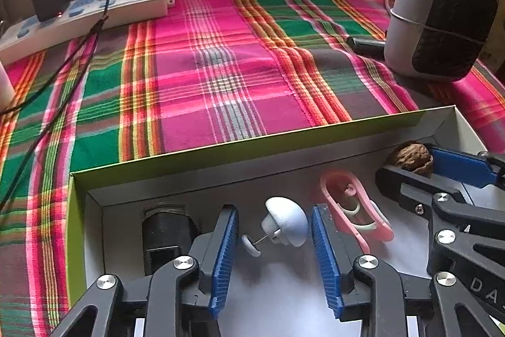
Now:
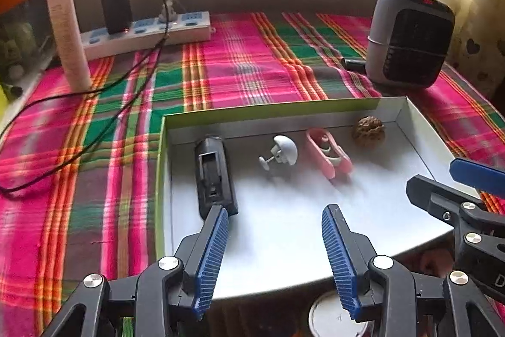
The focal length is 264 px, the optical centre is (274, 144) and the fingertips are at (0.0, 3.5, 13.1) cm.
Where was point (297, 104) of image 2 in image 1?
[302, 133]
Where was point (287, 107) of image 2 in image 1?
[285, 139]
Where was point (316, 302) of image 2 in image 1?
out of view
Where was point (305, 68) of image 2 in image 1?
[300, 52]
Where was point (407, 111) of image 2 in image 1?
[454, 125]
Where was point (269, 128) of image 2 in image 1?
[257, 170]
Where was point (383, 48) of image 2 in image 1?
[415, 28]
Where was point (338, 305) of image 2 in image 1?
out of view
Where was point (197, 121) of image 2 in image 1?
[138, 174]
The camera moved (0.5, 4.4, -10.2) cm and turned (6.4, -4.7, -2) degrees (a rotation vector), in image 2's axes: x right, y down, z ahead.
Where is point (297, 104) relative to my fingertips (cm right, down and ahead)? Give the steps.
Match in image 1: (302, 133)
Lens distortion: small
With the camera's turn undone = (302, 133) rotated by (-6.4, 4.7, 2) degrees = (324, 164)
Parallax in y = 164 - 104 = 60 px
Pixels from centre = 164 - 144 = 20 px
Depth = (focal length * move down - pixels from centre * move ahead) / parallax = (264 * 4.4 - 20 * (-10.2)) / 60 = (1161.6 - (-204)) / 60 = 1365.6 / 60 = 22.8 cm
Right of the camera = (x - centre x) * depth / focal length = (297 - 274) * 22.8 / 264 = 2.0 cm
Down from the camera = (y - centre y) * depth / focal length = (104 - 144) * 22.8 / 264 = -3.5 cm
From the fingertips = (right, down, depth) - fingertips = (2.0, -3.5, 22.8) - (0.0, 3.5, 13.1) = (2.0, -7.0, 9.7) cm
Is that point where the fingertips would close? no
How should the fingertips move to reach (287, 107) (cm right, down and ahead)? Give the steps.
Match in image 1: (285, 139)
Lens distortion: small
With the camera's turn undone = (285, 139) rotated by (-6.4, 4.7, 2) degrees = (307, 169)
Parallax in y = 169 - 107 = 62 px
Pixels from centre = 169 - 144 = 25 px
Depth = (focal length * move down - pixels from centre * move ahead) / parallax = (264 * 4.4 - 25 * (-10.2)) / 62 = (1161.6 - (-255)) / 62 = 1416.6 / 62 = 22.8 cm
Right of the camera = (x - centre x) * depth / focal length = (287 - 274) * 22.8 / 264 = 1.1 cm
Down from the camera = (y - centre y) * depth / focal length = (107 - 144) * 22.8 / 264 = -3.2 cm
From the fingertips = (right, down, depth) - fingertips = (1.1, -3.2, 22.8) - (0.0, 3.5, 13.1) = (1.1, -6.7, 9.7) cm
Is that point where the fingertips would close? no
